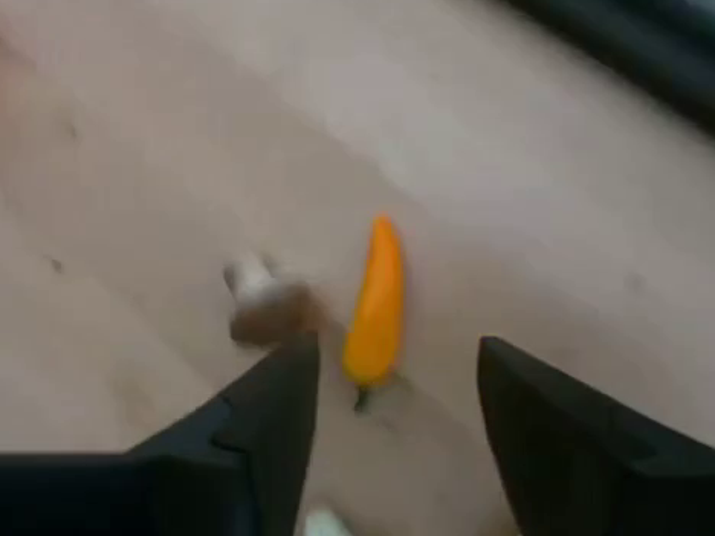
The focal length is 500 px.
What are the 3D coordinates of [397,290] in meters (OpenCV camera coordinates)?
(0.012, 0.007, 0.149)

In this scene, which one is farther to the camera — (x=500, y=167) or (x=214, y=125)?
(x=214, y=125)

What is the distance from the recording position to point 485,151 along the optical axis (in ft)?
0.498

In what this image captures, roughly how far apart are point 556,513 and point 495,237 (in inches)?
3.57

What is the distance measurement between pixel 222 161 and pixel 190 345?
65 millimetres

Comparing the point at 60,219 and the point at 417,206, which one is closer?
the point at 417,206

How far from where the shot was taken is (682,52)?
0.129m

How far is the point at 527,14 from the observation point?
0.150 metres

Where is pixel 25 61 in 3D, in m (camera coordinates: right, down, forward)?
(-0.129, -0.080, 0.191)

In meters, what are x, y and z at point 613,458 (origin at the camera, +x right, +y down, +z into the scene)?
(0.031, 0.023, 0.060)

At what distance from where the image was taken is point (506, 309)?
0.150m

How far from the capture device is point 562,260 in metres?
0.146

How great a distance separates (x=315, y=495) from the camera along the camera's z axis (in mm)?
162

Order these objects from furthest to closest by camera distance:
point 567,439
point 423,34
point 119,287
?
1. point 119,287
2. point 423,34
3. point 567,439

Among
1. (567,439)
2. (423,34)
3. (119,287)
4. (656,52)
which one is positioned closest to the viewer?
(567,439)

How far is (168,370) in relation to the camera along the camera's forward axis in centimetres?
17.4

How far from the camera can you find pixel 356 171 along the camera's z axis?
16.1cm

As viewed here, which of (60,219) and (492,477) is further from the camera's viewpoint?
(60,219)

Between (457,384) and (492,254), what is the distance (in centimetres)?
4.1

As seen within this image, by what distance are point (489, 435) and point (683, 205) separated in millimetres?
93

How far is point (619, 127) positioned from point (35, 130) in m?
0.205

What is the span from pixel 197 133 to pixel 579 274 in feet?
0.439

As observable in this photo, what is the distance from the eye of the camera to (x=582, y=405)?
7.3cm
